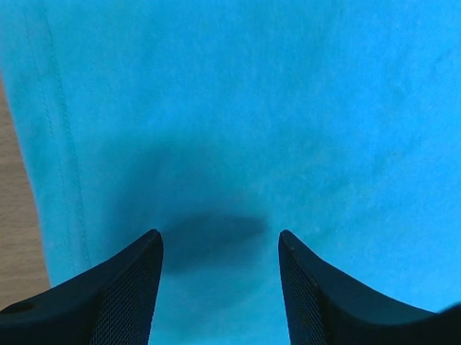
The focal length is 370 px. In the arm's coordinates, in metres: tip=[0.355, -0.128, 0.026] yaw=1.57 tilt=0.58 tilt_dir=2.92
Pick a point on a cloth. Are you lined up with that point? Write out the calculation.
Cloth: at (307, 102)
Going straight down, the gripper lands at: (215, 228)
Error right in the image ≈ 0.037 m
Error up in the image ≈ 0.052 m
Image right, in the arm's axes = (cos(yaw), sin(yaw)) = (cos(1.57), sin(1.57)) = (0.001, 1.000)
Image up, in the arm's axes = (-sin(yaw), cos(yaw)) = (-1.000, 0.001)
Move = error right × image right + error up × image up = 0.037 × (0.001, 1.000) + 0.052 × (-1.000, 0.001) = (-0.052, 0.037) m
Goal = tip + move = (0.355, -0.128) + (-0.052, 0.037) = (0.303, -0.091) m
Length of the move = √((-0.052)² + 0.037²) = 0.064 m
Lined up (within 0.02 m)? 0.064 ≥ 0.02, so no
